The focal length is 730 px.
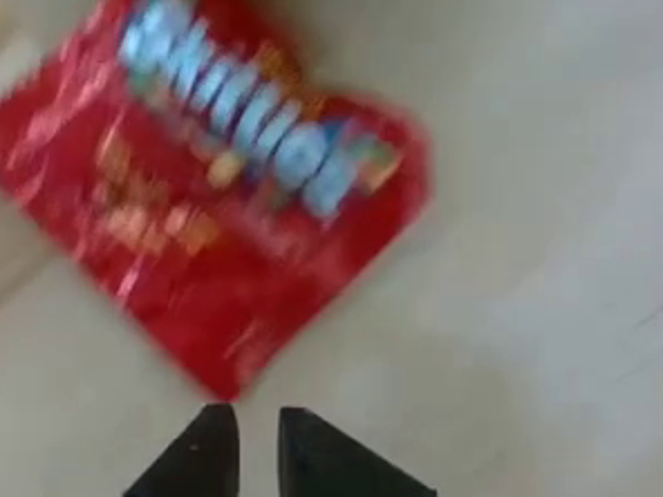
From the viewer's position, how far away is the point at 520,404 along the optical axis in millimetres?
165

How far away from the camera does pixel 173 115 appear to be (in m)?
0.151

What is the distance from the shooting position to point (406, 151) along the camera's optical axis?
16.0 centimetres

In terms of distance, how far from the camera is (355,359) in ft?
0.530

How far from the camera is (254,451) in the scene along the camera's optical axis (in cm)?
15.7

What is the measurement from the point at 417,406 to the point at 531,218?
0.048 m

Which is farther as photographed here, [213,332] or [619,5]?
[619,5]

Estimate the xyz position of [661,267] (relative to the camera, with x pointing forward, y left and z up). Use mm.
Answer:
(172, -69, -5)

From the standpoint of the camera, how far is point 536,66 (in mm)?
172

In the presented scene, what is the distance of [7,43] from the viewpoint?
157mm

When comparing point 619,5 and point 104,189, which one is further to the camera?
point 619,5

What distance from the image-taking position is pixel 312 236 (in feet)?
0.512

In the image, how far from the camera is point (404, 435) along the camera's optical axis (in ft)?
0.530

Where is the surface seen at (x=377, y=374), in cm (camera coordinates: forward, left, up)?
(16.2, -0.9, -2.8)

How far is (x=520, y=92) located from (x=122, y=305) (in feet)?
0.322

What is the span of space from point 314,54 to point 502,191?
0.051 metres

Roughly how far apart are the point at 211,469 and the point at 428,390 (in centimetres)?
9.1

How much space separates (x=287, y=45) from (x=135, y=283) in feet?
0.197

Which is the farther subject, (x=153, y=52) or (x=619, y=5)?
(x=619, y=5)

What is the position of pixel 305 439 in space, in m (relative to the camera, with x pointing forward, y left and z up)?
(0.091, 0.003, -0.024)
